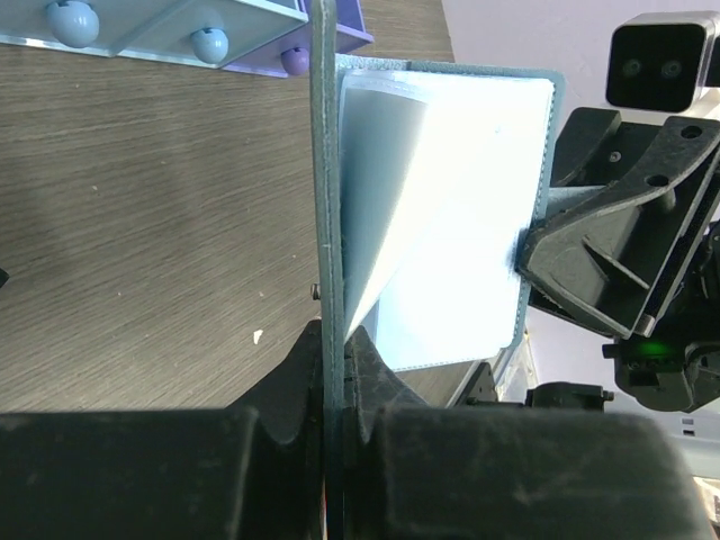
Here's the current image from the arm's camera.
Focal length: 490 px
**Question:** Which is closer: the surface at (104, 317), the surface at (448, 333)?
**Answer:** surface at (448, 333)

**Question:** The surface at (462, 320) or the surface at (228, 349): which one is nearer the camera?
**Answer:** surface at (462, 320)

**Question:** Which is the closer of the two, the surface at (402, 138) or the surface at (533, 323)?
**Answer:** surface at (402, 138)

